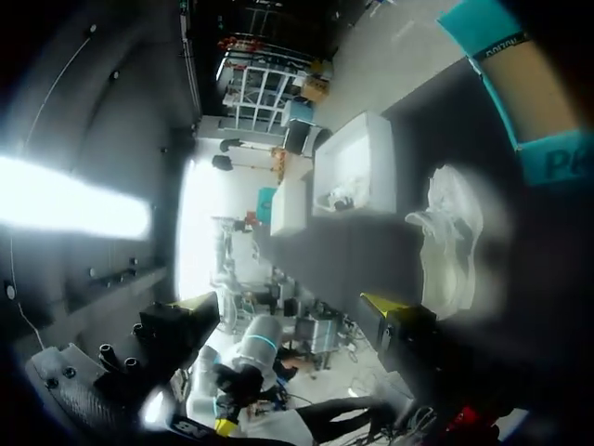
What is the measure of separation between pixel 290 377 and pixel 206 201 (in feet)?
12.884

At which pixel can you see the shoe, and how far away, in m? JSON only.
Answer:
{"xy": [450, 242], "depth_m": 0.230}

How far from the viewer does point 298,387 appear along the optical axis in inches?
109.09

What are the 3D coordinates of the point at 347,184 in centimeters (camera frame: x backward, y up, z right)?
(-58.7, 12.4, 17.7)

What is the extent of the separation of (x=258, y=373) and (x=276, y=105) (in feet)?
13.877

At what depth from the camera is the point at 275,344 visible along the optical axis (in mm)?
454

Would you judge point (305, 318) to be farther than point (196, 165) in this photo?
No

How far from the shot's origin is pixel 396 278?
0.449 metres

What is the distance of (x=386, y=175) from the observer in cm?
47.0

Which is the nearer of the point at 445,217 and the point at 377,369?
the point at 445,217

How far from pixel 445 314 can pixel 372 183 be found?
0.344 m

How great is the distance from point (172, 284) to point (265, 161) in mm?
3883

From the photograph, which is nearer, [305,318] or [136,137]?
[305,318]

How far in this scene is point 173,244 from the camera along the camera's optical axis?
401.5 cm

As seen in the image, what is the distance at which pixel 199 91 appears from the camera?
352.9 cm

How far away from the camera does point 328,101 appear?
2.706 m

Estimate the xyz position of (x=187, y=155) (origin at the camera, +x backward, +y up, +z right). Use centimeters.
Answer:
(-413.1, 167.8, -252.8)

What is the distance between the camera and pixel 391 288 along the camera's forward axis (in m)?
0.461
